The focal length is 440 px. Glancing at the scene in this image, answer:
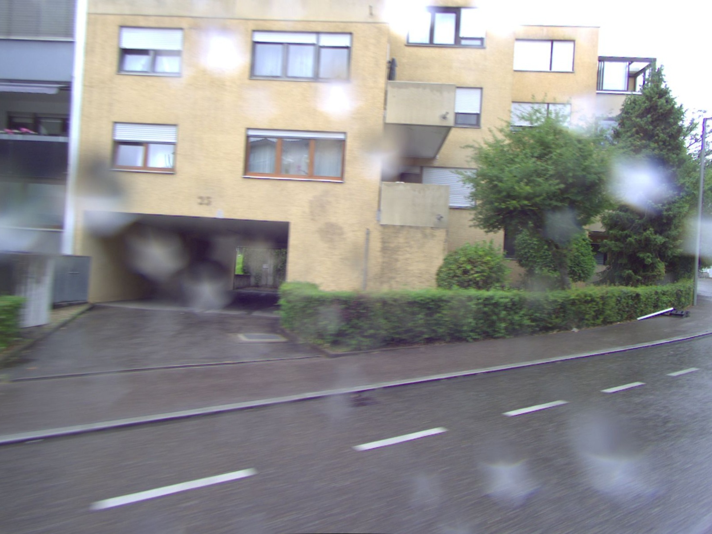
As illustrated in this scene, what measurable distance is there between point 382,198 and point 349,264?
2049 millimetres

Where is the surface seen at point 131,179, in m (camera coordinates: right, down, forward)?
(-6.60, -2.47, 12.72)

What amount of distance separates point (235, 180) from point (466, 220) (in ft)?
26.4

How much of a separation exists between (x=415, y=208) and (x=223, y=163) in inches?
224

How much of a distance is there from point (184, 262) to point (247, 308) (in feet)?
25.8

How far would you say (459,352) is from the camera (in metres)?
9.19

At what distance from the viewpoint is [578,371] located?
11.5m

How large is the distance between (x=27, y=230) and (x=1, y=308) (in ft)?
25.6

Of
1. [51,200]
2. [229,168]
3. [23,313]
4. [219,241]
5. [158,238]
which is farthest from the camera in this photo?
[219,241]

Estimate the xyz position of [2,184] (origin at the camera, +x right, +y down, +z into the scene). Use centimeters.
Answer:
(-1202, -271, 1457)

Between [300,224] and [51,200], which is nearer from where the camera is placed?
[300,224]

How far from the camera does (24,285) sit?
7506 mm

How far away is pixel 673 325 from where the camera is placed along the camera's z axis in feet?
41.7

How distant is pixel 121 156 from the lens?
48.5ft

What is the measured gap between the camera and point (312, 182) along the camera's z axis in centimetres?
1261

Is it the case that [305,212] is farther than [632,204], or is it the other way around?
[632,204]

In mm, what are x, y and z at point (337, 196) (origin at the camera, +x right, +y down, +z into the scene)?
(-547, -1955, 12574)

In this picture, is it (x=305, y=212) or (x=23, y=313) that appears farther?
(x=305, y=212)

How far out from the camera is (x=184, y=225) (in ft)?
57.0

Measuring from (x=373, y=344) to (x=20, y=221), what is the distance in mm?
11699

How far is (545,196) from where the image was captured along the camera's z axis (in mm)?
11985

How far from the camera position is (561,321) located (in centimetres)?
1154

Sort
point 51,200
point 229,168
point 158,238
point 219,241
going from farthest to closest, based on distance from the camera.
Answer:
point 219,241, point 158,238, point 51,200, point 229,168
